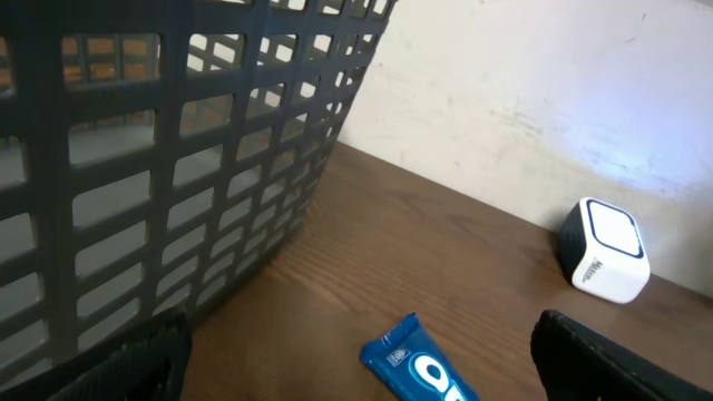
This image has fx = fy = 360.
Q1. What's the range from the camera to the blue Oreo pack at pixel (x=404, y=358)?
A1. The depth is 10.7 inches.

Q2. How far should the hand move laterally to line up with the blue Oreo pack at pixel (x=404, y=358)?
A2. It's 1.4 inches to the right.

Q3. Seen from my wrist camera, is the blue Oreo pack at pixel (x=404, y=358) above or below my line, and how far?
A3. Move 6.1 inches down.

